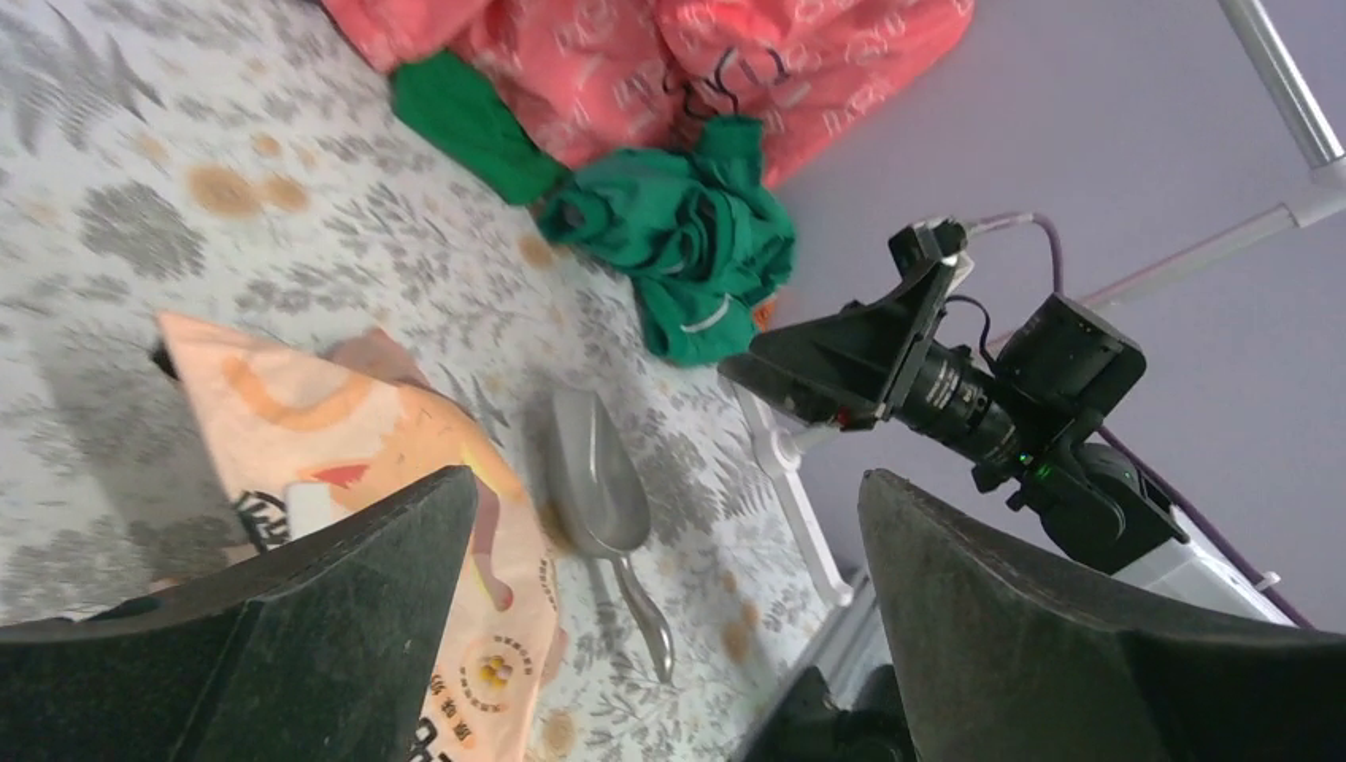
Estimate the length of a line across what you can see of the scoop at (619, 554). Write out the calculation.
Physical size ≈ 24.2 cm
Endpoints: (562, 389), (664, 682)
Size in the image = sqrt((664 - 562)^2 + (682 - 389)^2) = 310 px
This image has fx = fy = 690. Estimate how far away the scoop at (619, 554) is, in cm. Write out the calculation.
Depth = focal length * physical size / size in the image = 690 * 24.2 / 310 = 53.9 cm
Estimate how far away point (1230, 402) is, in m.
0.606
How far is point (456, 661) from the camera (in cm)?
33.1
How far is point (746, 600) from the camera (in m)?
0.665
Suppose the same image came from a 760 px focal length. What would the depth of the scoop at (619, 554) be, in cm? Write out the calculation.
Depth = focal length * physical size / size in the image = 760 * 24.2 / 310 = 59.3 cm
